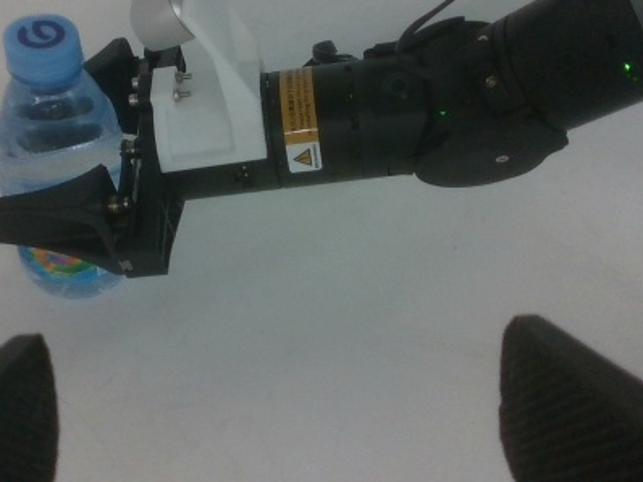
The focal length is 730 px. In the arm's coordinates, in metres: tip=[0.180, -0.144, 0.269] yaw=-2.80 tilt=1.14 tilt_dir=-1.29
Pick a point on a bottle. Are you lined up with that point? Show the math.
Bottle: pixel (54, 128)
Spot straight below the gripper: below the picture
Gap right in the picture ≈ -0.081 m
Gap up in the picture ≈ 0.185 m
Picture right, in the arm's axes = (cos(yaw), sin(yaw)) = (cos(-2.80), sin(-2.80)) = (-0.942, -0.335)
Picture up, in the arm's axes = (-sin(yaw), cos(yaw)) = (0.335, -0.942)
Move = gap right × picture right + gap up × picture up = -0.081 × (-0.942, -0.335) + 0.185 × (0.335, -0.942) = (0.138, -0.147) m
Goal = tip + move = (0.180, -0.144) + (0.138, -0.147) = (0.318, -0.291) m
Distance to move = √(0.138² + (-0.147)²) = 0.202 m
Lined up (within 0.02 m)? 0.202 ≥ 0.02, so no
